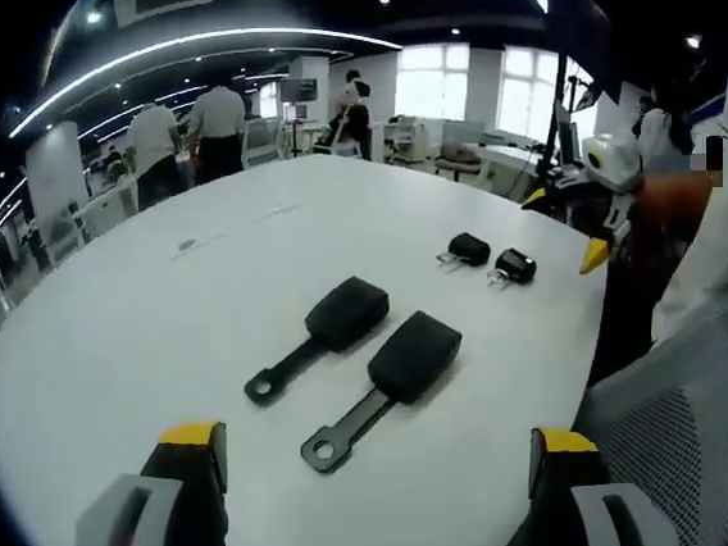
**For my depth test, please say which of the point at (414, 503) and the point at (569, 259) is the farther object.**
the point at (569, 259)

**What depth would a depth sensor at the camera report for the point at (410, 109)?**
around 4.123 m

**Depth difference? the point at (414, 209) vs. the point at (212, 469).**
around 0.401 m

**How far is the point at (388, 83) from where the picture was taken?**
around 4.060 m

